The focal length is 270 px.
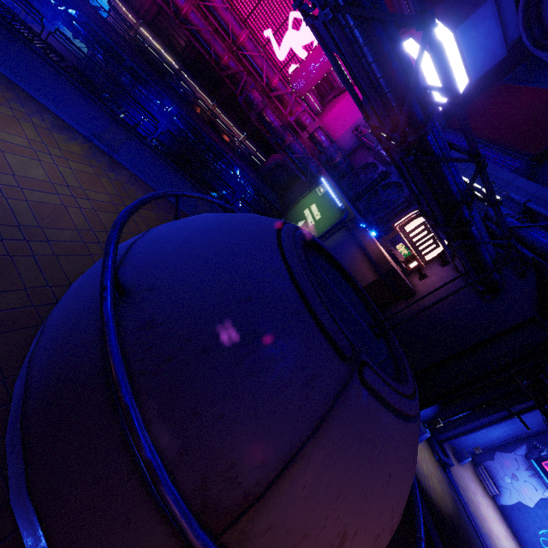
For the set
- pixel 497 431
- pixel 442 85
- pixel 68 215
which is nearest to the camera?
pixel 68 215

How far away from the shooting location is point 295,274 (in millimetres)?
3822

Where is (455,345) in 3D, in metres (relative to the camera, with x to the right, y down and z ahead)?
(9.83, 3.86, 14.80)

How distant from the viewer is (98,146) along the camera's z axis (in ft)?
35.8

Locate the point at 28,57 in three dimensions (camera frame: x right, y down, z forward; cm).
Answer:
(-997, -878, 1113)

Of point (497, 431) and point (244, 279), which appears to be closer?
point (244, 279)

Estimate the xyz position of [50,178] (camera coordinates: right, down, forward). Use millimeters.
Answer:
(-6652, -2847, 8172)

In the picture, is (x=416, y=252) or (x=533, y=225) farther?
(x=416, y=252)

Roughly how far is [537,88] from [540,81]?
1350 mm

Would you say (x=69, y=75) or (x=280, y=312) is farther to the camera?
(x=69, y=75)

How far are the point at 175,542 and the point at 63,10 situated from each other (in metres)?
31.2

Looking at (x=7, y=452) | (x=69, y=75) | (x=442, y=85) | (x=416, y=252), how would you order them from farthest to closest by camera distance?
(x=442, y=85)
(x=416, y=252)
(x=69, y=75)
(x=7, y=452)

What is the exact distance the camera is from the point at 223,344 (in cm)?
306

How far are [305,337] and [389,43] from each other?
884 cm

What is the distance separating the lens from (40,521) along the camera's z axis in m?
3.00

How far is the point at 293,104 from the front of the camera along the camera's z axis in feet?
103

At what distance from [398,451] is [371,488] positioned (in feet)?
2.19

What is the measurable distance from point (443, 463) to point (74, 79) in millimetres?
31744

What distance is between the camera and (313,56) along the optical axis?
31.2 meters

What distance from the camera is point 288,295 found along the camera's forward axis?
11.6ft

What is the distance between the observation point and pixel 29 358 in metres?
3.84

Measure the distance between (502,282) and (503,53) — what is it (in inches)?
1200

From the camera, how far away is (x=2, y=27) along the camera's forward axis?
1092 cm
